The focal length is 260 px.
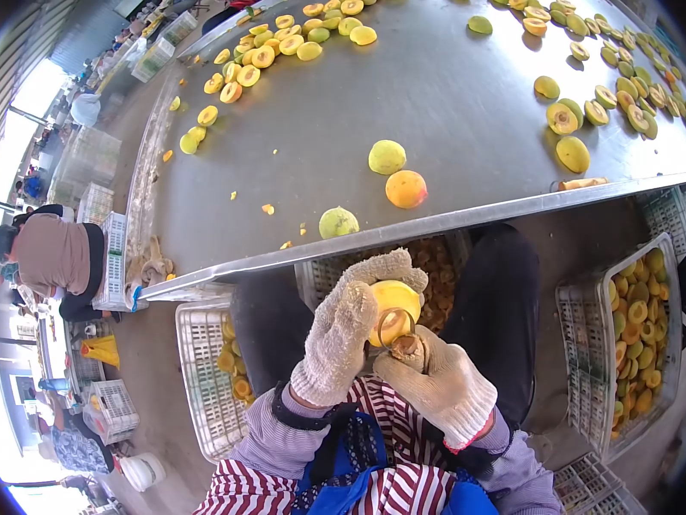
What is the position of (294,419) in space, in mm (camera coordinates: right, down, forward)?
(-49, 164, 227)

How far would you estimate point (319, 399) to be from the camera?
0.215 metres

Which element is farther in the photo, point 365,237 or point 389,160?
point 389,160

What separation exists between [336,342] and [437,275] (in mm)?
569

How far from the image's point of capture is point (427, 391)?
190 millimetres

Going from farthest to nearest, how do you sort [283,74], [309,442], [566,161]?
1. [283,74]
2. [566,161]
3. [309,442]

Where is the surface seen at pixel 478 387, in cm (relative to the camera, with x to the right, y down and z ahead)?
(12.4, 11.8, 19.7)

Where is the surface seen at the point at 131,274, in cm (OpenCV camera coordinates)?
(-58.0, 4.5, 55.1)

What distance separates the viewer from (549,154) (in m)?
0.314

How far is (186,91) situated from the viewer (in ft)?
2.298

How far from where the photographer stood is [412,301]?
21.1 cm

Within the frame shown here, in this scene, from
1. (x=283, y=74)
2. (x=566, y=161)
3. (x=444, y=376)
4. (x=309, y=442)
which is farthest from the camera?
(x=283, y=74)

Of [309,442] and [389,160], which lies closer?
[309,442]

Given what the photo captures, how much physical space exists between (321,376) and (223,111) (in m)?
0.695

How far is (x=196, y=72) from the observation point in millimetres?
709

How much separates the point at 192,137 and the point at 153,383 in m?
1.367

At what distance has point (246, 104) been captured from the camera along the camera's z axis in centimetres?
54.9

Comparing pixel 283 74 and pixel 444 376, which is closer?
pixel 444 376

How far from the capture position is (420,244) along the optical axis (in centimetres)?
72.8

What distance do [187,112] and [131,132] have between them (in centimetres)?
190.4

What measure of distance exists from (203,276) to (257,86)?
0.496 m

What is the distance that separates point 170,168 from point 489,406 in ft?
2.844

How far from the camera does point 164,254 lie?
561 millimetres
